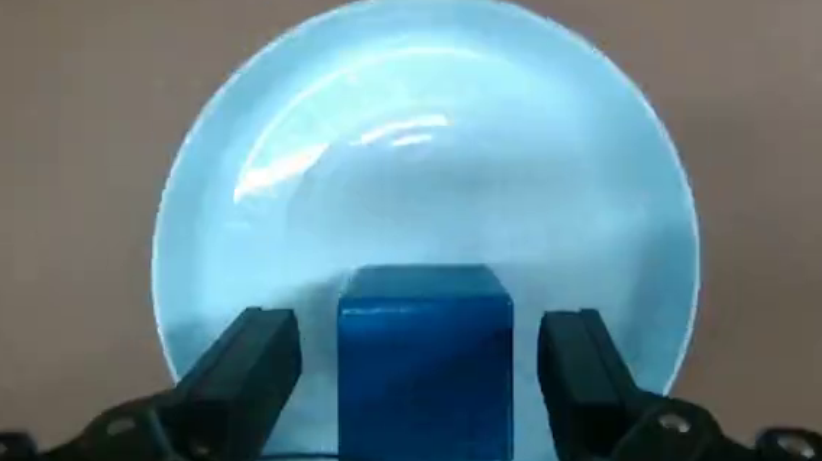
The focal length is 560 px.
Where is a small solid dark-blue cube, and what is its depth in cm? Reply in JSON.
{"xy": [427, 367], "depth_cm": 15.5}
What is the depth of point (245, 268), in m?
0.193
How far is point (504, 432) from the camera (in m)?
0.157
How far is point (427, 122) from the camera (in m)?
0.203
